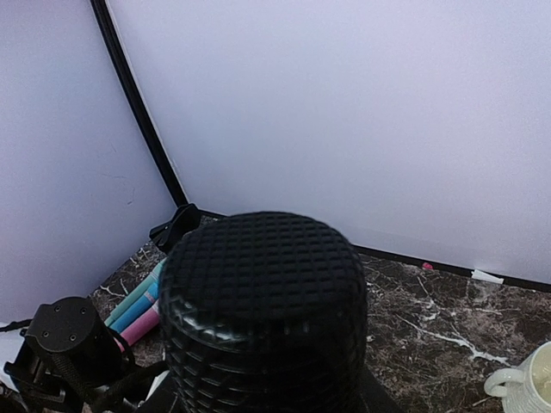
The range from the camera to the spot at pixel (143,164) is 82.4 cm.
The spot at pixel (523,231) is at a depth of 35.3 cm.
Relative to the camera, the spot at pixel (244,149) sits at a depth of 63.7 cm.
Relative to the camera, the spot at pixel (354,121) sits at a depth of 44.7 cm.
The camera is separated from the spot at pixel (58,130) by 60.0 cm.
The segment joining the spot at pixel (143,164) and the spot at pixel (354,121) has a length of 63.5 cm.
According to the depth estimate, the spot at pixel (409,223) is 49.1 cm from the camera.
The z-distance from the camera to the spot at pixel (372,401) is 6.5 cm.
